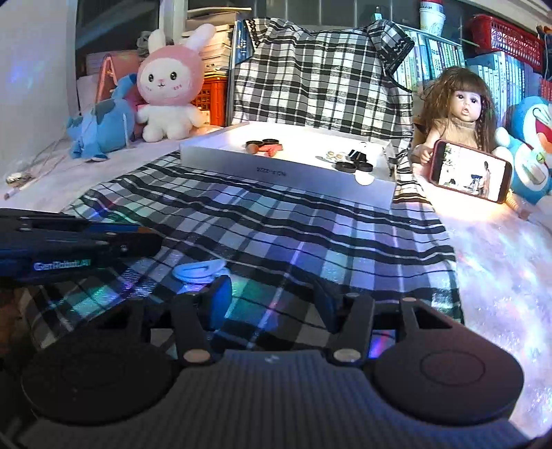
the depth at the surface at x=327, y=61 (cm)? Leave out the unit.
47.2
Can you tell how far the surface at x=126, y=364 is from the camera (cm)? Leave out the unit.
4.6
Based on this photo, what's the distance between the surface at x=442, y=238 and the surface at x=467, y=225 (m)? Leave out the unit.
0.086
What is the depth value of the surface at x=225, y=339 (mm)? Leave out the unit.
138
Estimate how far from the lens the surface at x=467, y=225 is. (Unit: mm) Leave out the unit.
259
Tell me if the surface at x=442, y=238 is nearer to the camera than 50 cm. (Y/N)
Y
